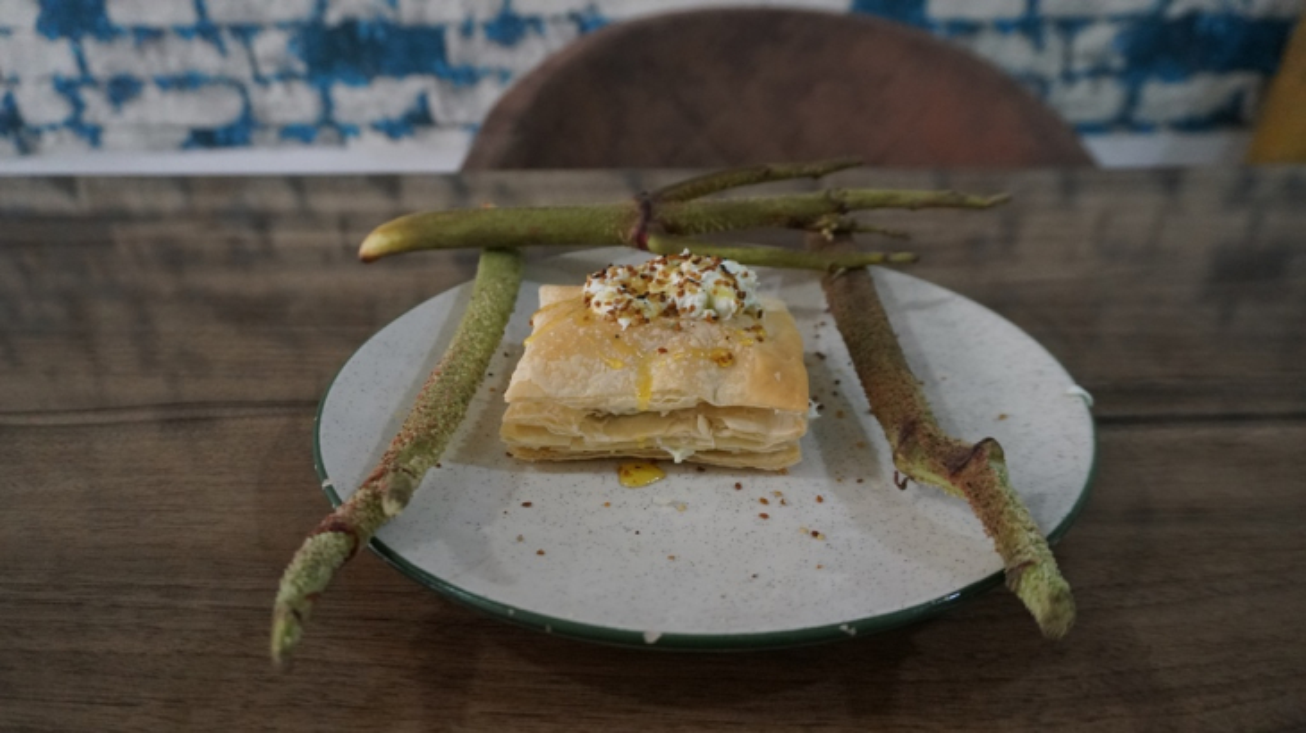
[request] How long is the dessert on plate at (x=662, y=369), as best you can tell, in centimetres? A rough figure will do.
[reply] 9 cm
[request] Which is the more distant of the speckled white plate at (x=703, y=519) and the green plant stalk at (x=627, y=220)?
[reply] the green plant stalk
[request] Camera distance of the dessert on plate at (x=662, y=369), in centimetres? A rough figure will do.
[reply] 37 cm
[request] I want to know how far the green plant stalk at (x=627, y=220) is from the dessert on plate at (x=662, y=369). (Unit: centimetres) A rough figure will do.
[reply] 12 cm
